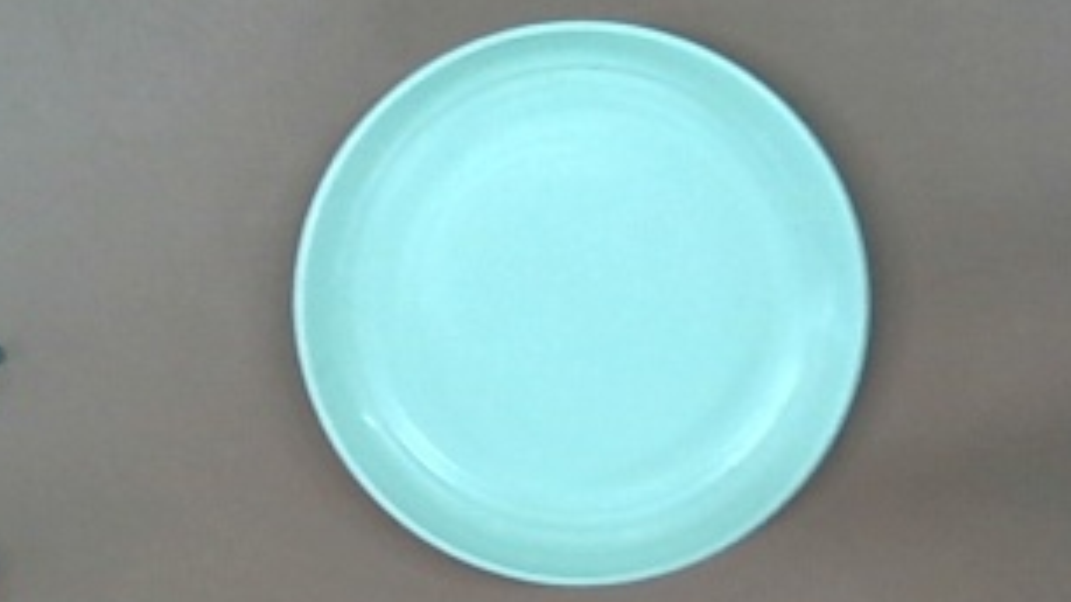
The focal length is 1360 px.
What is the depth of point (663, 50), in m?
0.450
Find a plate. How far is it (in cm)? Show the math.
Location: (586, 274)
Edge pixels: (295, 302), (866, 302)
Span in the image = 866 - 295 = 571 px
Physical span ≈ 19.8 cm
Depth = focal length × physical span / span in the image = 1360 × 19.8 / 571 = 47.2 cm
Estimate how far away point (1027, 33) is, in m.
0.463
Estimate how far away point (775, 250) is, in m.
0.482
